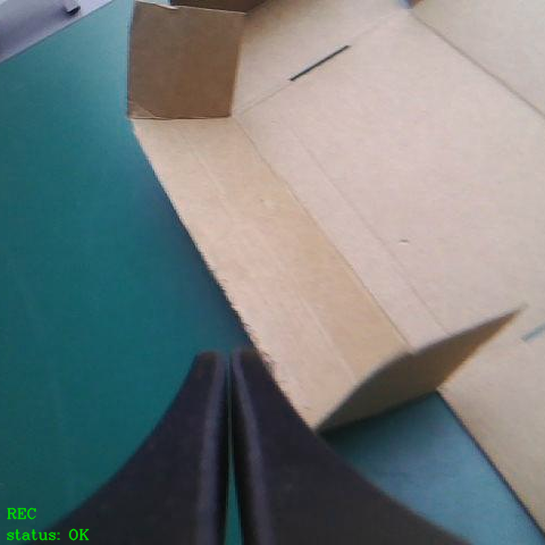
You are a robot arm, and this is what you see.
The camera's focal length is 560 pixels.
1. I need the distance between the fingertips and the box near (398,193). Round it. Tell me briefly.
Close to 33 centimeters.
